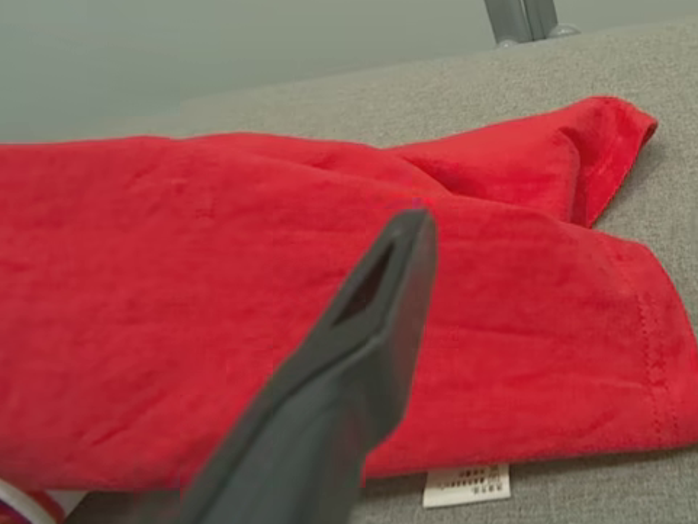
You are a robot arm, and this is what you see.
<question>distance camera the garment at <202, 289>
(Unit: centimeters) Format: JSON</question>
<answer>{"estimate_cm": 23.5}</answer>
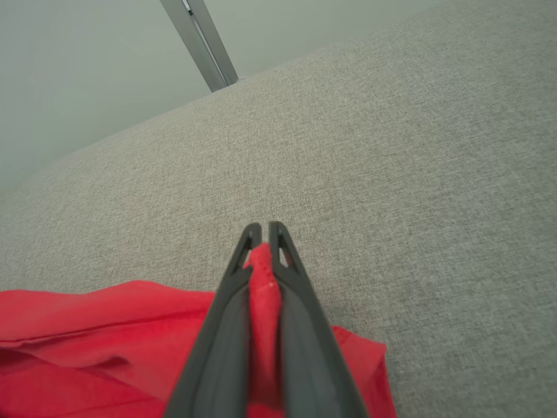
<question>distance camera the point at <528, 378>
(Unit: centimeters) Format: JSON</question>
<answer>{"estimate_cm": 11.4}</answer>
